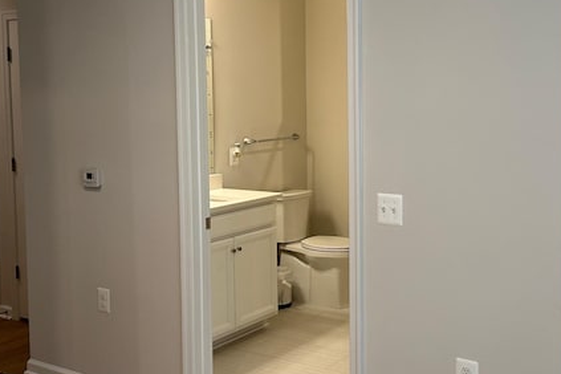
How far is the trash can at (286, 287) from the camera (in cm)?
502.7
